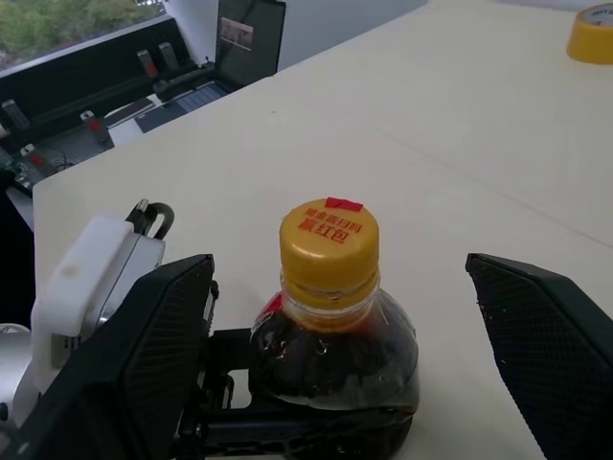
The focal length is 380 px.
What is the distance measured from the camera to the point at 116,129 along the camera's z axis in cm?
90.4

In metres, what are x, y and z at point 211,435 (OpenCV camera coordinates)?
(-0.033, 0.075, 0.135)

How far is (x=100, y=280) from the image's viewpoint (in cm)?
11.5

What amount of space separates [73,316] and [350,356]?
0.083 metres

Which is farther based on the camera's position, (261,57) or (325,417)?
(261,57)

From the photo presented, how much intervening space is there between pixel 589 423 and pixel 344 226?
2.47 inches

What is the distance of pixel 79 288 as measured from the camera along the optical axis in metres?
0.110

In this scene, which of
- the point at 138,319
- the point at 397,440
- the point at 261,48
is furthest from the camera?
the point at 261,48

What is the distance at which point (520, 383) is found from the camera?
0.258ft

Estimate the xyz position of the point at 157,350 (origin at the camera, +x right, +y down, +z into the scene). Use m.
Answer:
(-0.025, 0.022, 0.066)

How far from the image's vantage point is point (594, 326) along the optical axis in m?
0.064

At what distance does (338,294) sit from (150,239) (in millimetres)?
78

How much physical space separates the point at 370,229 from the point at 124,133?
0.924m

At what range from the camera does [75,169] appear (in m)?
0.537

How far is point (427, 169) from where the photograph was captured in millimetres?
366

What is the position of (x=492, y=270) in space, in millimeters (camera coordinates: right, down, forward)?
(47, 10, 91)

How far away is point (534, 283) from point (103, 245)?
124 millimetres

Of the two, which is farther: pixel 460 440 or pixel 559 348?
pixel 460 440

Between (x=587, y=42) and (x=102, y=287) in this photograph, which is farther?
(x=587, y=42)

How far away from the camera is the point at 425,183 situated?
0.353m

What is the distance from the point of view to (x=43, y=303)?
0.106 meters

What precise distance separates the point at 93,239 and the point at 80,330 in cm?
3.3

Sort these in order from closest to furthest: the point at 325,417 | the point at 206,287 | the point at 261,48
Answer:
1. the point at 206,287
2. the point at 325,417
3. the point at 261,48
